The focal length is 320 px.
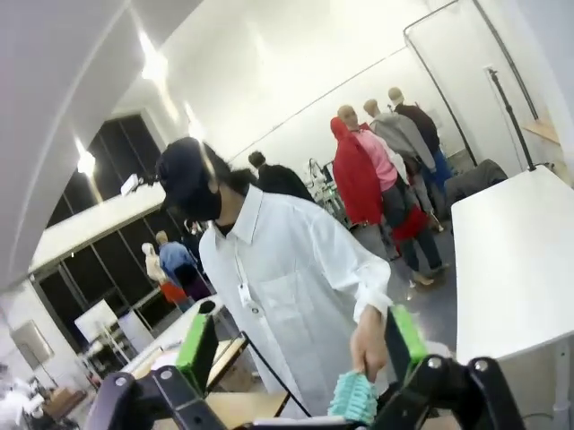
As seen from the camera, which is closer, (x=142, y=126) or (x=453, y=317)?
(x=453, y=317)

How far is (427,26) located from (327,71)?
2.122 m

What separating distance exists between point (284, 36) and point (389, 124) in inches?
109.24

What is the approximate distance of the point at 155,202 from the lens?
6.411 meters

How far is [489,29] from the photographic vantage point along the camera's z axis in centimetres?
243.9

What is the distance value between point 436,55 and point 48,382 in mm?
7827

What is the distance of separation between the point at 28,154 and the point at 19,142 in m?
0.210

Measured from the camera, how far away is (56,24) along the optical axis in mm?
881

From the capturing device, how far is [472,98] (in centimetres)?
285.1

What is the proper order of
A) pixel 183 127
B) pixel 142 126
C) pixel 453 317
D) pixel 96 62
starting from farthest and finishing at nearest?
1. pixel 142 126
2. pixel 183 127
3. pixel 453 317
4. pixel 96 62

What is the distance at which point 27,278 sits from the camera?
4.675 m

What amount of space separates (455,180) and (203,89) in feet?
16.139

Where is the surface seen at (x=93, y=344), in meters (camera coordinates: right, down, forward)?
(-3.203, 2.006, 4.398)

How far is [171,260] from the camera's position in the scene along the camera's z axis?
14.508ft

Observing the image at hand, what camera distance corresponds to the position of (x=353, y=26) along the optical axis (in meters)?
4.206

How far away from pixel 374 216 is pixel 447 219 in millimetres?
1456

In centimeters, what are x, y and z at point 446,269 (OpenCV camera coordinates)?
(138.2, 40.2, 256.9)

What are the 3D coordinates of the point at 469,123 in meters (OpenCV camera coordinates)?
(1.945, -1.070, 2.965)

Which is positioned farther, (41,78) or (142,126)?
(142,126)

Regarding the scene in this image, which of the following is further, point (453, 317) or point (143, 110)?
point (143, 110)

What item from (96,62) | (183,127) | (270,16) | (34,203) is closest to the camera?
(96,62)

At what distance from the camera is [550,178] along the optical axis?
1.110 metres

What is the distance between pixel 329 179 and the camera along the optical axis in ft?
16.694
